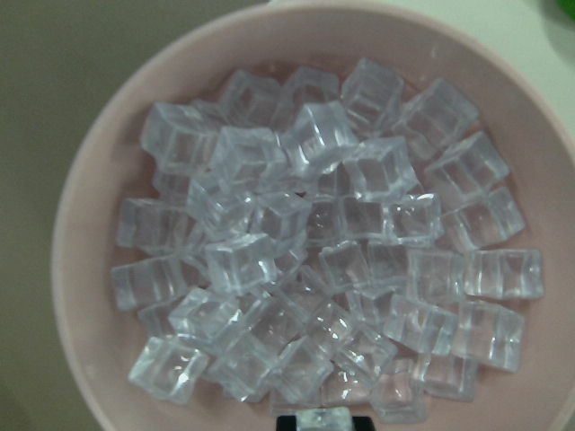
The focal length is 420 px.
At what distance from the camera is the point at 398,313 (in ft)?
0.607

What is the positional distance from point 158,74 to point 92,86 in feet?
0.424

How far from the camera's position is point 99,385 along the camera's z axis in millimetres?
160

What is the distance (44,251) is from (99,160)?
0.472ft

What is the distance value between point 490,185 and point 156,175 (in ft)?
0.469

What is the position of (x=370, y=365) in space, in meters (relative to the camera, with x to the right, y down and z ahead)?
(0.037, 0.069, 0.189)

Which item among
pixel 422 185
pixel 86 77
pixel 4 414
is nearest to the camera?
pixel 422 185

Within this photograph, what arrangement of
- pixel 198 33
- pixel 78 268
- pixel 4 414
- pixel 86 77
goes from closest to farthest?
pixel 198 33 < pixel 78 268 < pixel 86 77 < pixel 4 414

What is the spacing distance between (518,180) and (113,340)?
181mm

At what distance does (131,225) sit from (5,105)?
150 millimetres

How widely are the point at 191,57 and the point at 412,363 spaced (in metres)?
0.158

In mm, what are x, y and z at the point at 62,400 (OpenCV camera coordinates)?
(-148, 123, 272)

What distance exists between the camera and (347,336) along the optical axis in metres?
0.194

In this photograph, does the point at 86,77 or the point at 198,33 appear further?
the point at 86,77

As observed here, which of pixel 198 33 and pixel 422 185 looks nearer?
pixel 198 33

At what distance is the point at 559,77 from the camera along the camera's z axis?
22.6 centimetres

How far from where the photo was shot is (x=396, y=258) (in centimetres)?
18.9

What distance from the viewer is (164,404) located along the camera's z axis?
18.3 centimetres

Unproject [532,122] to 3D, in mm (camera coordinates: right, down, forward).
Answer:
(88, -33, 150)

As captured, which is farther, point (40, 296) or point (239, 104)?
point (40, 296)

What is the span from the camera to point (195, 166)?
0.548 ft

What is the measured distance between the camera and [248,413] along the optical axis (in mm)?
203

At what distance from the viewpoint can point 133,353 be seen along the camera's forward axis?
0.593 feet
